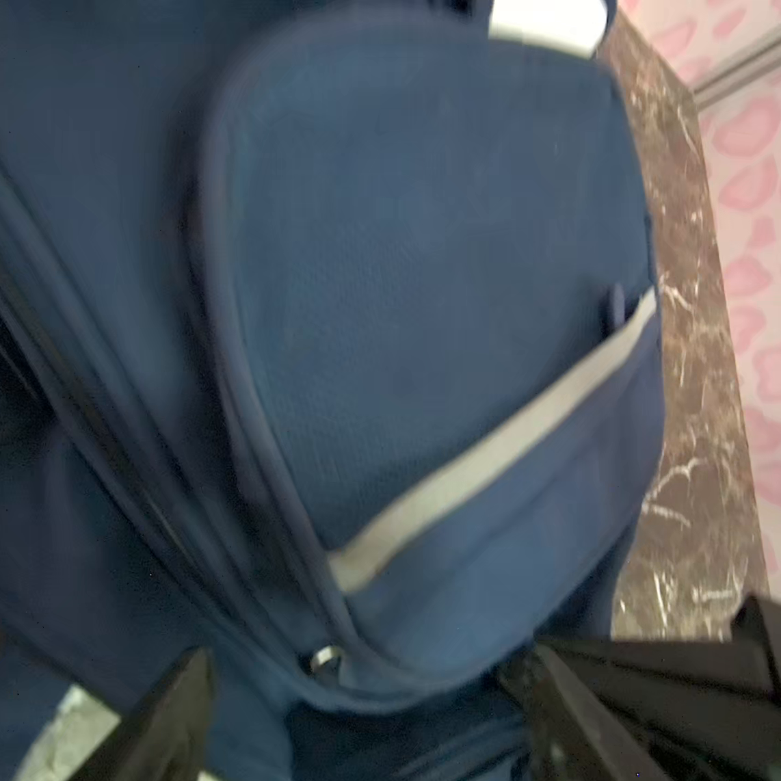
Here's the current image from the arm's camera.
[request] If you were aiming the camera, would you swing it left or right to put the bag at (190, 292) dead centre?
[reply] left
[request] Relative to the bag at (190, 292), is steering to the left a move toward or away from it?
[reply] toward
